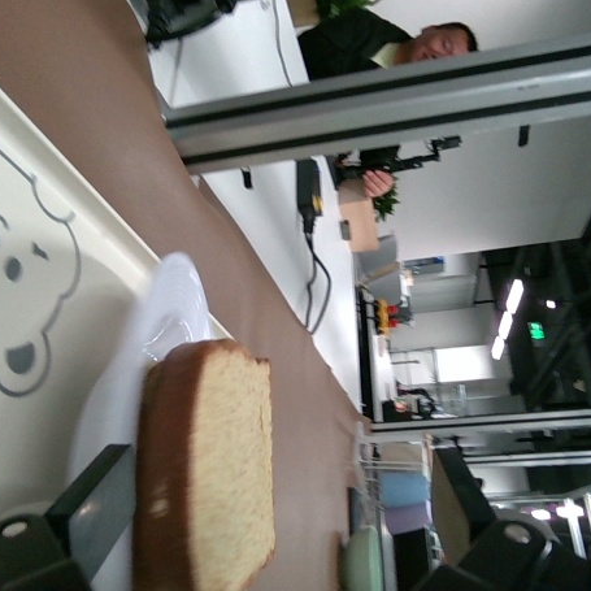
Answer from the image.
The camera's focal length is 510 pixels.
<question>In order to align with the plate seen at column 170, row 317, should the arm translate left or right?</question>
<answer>Left.</answer>
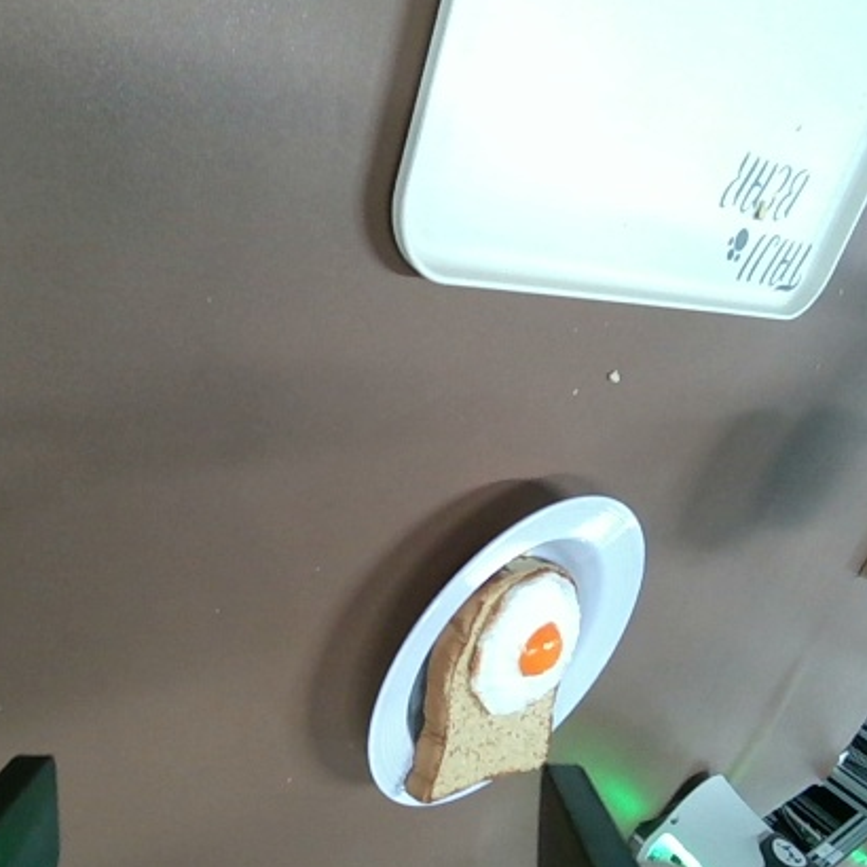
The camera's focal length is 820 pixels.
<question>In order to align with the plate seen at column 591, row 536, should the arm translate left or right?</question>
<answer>Right.</answer>
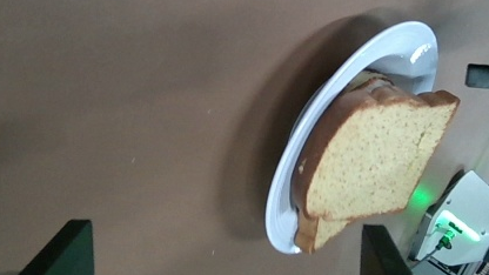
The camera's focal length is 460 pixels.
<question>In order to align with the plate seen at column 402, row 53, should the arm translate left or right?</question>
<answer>Right.</answer>
